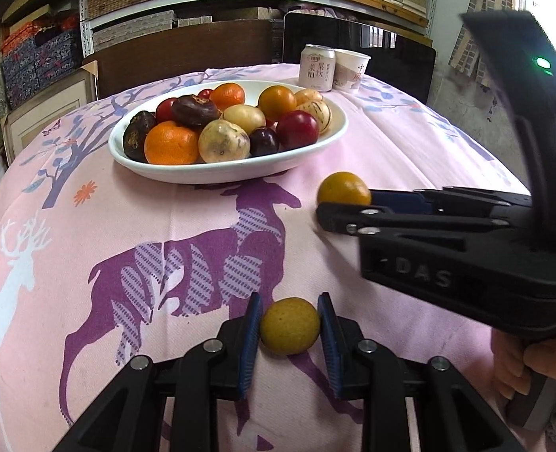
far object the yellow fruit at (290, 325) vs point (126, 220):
point (126, 220)
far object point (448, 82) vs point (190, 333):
point (448, 82)
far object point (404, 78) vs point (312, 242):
point (404, 78)
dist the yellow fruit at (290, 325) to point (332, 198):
87 mm
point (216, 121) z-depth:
173 mm
